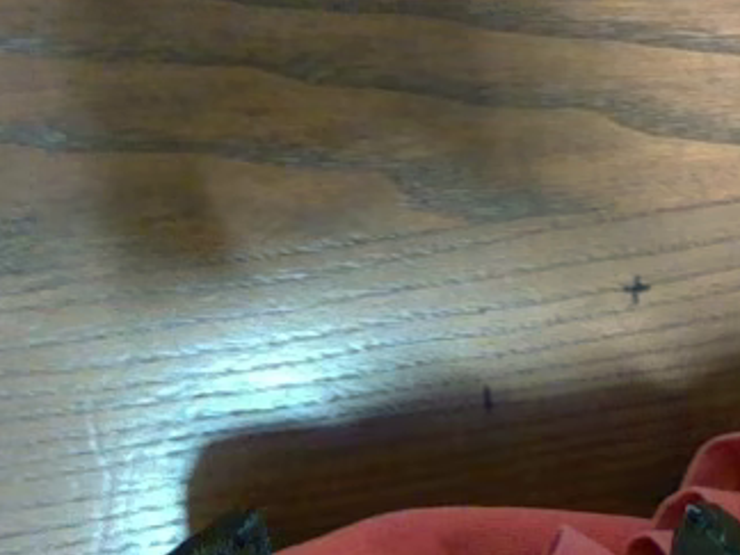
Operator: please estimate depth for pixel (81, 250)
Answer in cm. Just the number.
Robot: 13.2
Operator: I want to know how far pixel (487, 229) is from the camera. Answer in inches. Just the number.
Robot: 5.5
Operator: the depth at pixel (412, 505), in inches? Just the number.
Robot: 5.9
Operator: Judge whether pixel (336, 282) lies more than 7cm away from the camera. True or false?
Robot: true
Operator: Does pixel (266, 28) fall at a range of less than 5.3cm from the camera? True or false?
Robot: false
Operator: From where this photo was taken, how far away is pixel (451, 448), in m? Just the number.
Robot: 0.149
